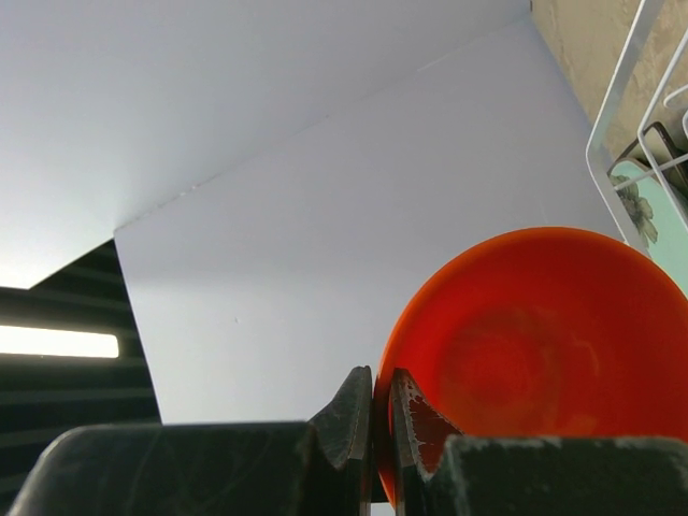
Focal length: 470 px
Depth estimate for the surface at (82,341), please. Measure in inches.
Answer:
84.9 inches
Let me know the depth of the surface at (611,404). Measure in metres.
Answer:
0.157 metres
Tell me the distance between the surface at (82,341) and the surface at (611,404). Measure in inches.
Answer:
93.4 inches
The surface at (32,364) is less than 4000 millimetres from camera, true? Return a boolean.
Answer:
true
